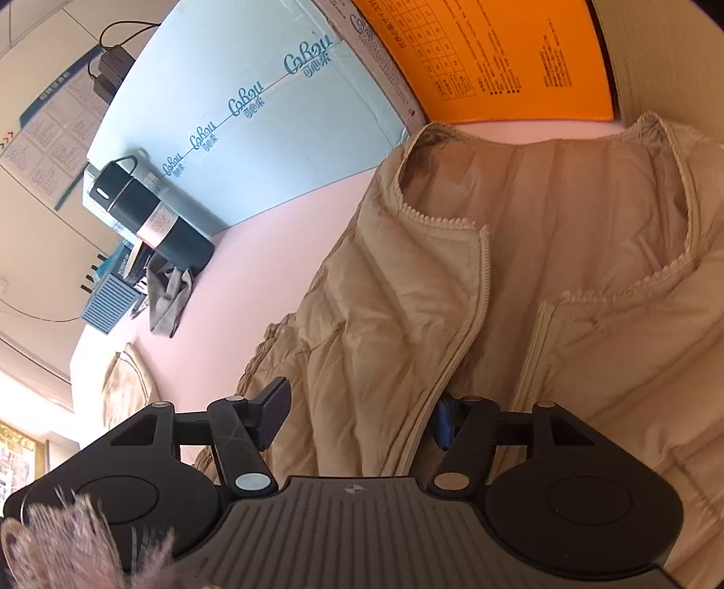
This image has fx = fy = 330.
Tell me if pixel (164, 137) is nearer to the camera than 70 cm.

yes

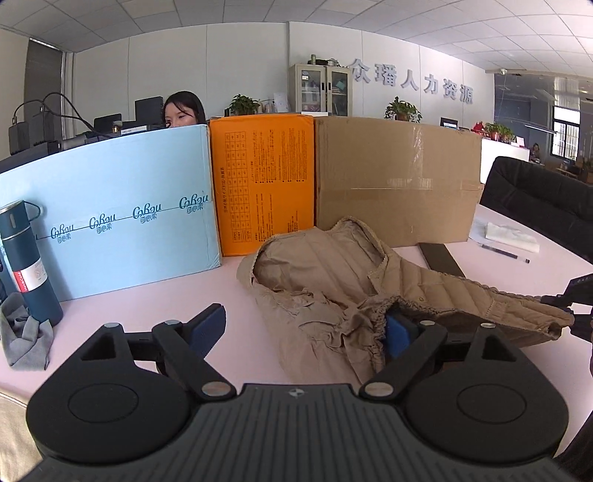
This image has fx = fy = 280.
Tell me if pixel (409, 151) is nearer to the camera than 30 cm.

no

